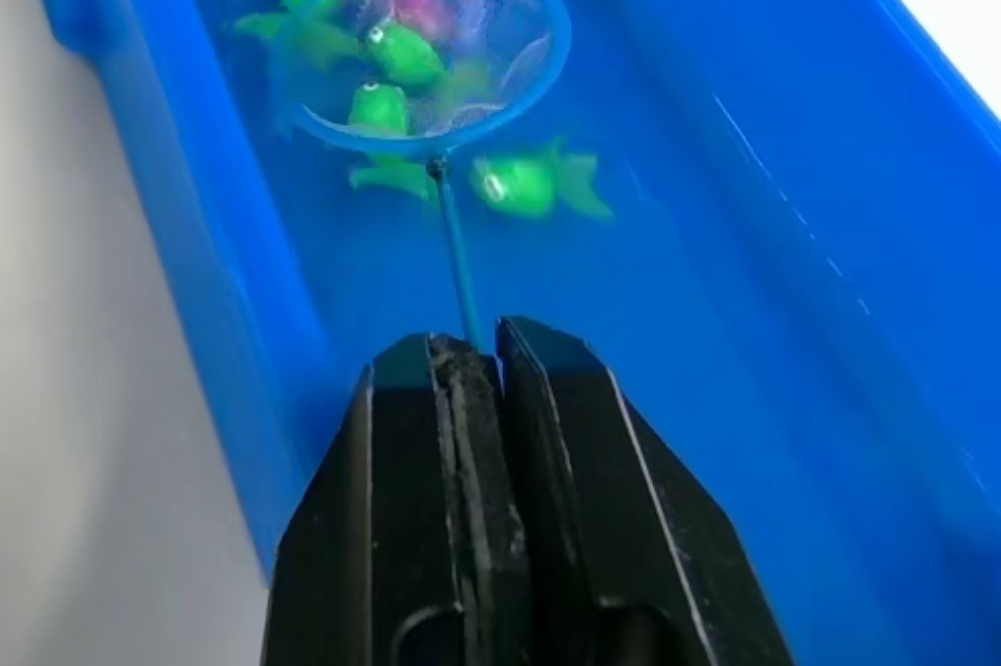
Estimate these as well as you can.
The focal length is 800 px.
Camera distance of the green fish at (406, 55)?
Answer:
199 millimeters
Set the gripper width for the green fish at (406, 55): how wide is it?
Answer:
13 millimeters
